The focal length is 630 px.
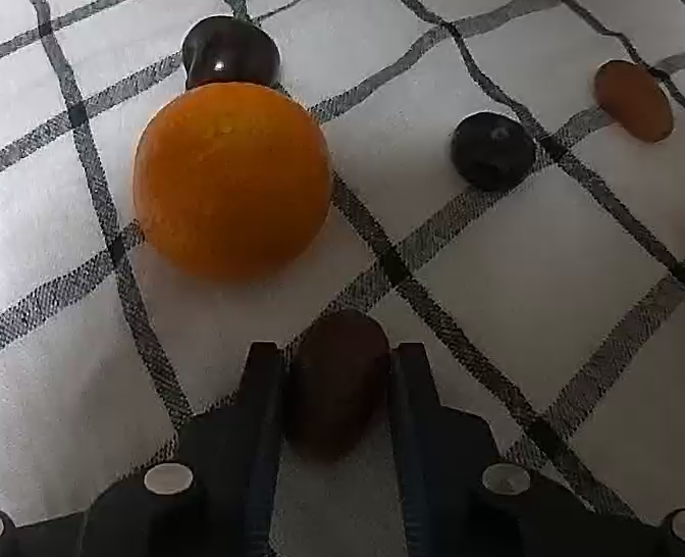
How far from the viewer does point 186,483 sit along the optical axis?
0.08 metres

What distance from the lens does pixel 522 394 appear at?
0.13 metres

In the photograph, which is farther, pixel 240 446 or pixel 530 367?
pixel 530 367

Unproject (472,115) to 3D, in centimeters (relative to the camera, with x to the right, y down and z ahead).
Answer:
(3.4, -4.2, 15.9)

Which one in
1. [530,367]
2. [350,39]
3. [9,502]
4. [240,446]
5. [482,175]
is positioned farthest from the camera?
[350,39]

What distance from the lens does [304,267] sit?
0.15 m

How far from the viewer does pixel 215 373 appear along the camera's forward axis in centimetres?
13.2

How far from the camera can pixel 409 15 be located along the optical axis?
19.7 centimetres

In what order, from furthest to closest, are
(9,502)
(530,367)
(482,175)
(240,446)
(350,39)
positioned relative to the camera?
(350,39) > (482,175) > (530,367) > (9,502) > (240,446)

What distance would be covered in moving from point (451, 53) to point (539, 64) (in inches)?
1.17

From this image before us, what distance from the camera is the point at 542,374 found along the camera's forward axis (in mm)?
134

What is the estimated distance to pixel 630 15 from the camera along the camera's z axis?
0.678 feet

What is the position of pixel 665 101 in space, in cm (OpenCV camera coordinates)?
(10.0, -5.2, 16.9)

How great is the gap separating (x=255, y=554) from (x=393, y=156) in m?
0.12

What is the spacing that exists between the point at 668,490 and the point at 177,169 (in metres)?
0.12

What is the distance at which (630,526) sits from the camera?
2.95 inches

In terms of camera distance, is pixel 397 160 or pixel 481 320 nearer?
pixel 481 320

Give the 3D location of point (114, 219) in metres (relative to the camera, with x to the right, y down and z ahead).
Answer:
(-0.058, -0.014, 0.152)

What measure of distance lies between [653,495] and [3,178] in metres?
0.18

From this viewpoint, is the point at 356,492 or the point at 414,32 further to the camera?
the point at 414,32

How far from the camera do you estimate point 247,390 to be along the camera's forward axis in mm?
107

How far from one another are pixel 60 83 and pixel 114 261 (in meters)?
0.07

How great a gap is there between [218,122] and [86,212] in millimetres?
53
